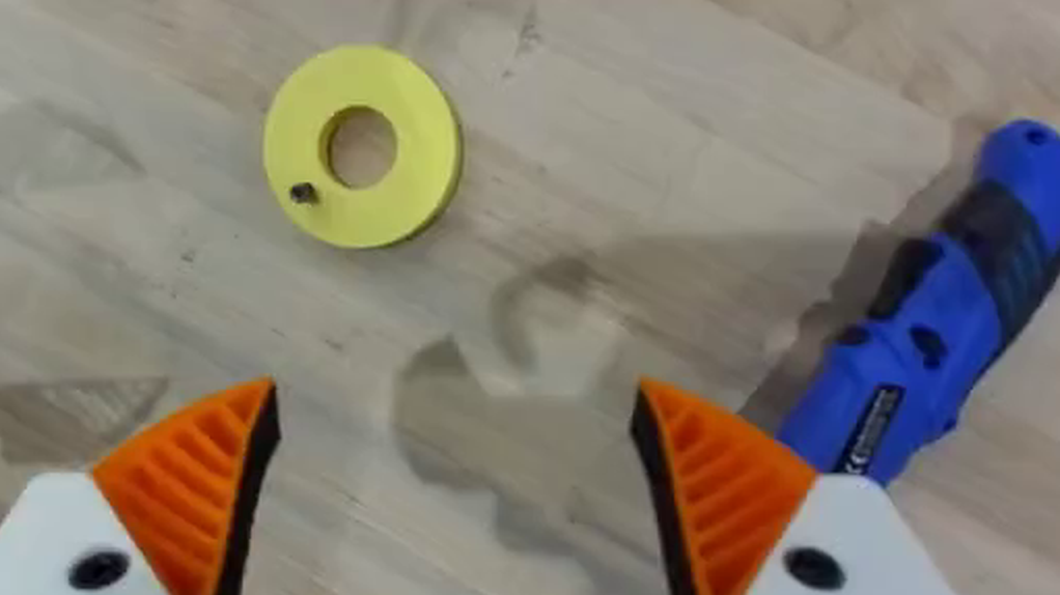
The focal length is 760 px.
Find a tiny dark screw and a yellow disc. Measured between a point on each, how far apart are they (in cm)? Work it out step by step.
Tiny dark screw: at (303, 191), depth ≈ 34.1 cm
Yellow disc: at (359, 146), depth ≈ 35.4 cm
Offset across the image ≈ 3.4 cm
Depth offset = 35.4 - 34.1 = 1.3 cm
Total distance = √(offset across the image² + depth offset²) = √(3.4² + 1.3²) = 3.6 cm
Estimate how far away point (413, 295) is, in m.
0.361
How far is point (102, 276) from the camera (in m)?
0.386
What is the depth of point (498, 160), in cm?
34.8
